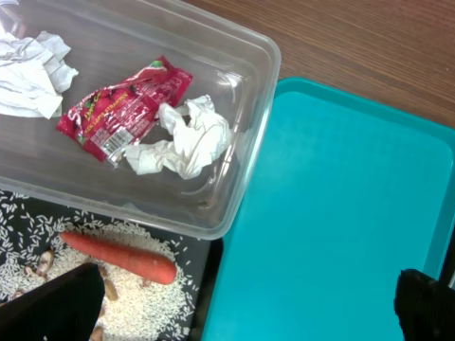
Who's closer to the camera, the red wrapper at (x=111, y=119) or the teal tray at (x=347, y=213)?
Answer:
the red wrapper
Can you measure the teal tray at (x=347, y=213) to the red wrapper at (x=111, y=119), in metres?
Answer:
0.304 m
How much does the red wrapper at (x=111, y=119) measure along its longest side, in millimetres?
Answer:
123 mm
